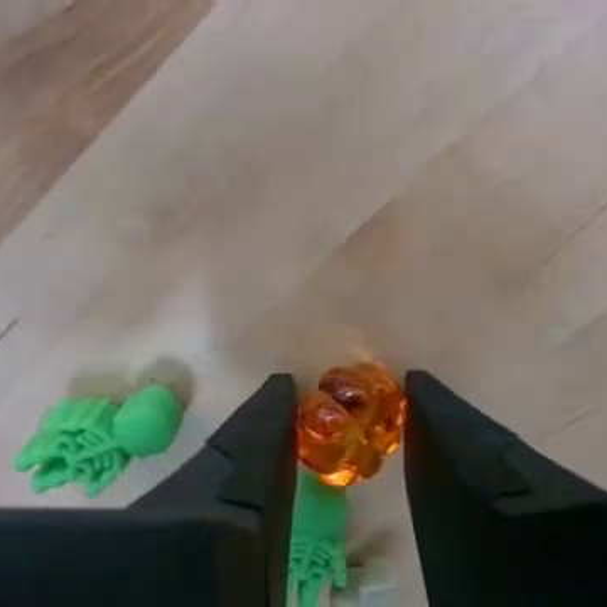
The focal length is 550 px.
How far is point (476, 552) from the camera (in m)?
0.065
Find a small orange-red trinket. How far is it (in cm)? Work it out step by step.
Location: (349, 427)
Opposite edges: (312, 467), (390, 375)
Apparent size = sqrt((390 - 312)^2 + (467 - 375)^2) = 121 px
Real size: about 2.3 cm
Depth = focal length * real size / apparent size = 550 * 2.3 / 121 = 10.5 cm
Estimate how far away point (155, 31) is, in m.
0.088
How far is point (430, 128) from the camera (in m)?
0.091
